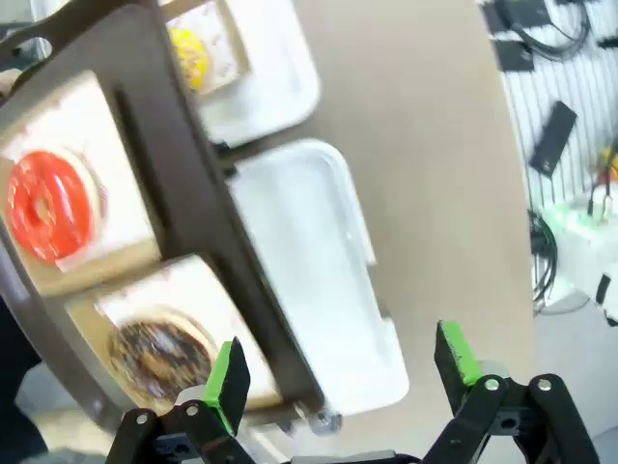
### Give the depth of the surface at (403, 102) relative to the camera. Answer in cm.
40 centimeters

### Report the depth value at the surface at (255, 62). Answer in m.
0.38 meters

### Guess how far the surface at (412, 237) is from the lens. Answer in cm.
47 centimeters

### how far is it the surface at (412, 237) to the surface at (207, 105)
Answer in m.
0.32 meters

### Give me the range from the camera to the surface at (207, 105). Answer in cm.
39 centimeters

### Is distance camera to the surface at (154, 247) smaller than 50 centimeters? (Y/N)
Y

